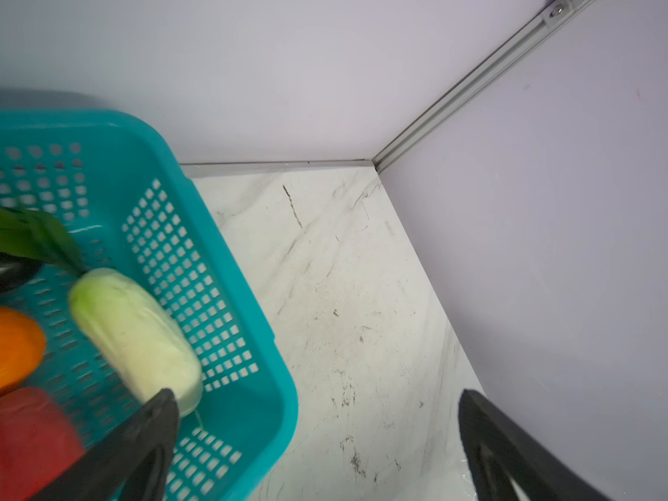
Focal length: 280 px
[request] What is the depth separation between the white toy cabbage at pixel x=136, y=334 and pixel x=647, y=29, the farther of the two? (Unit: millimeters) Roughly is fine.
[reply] 192 millimetres
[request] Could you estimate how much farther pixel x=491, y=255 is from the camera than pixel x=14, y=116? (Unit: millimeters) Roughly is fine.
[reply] 422 millimetres
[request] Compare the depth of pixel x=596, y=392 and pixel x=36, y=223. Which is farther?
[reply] pixel x=596, y=392
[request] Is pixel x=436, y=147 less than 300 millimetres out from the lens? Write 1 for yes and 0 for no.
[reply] 0
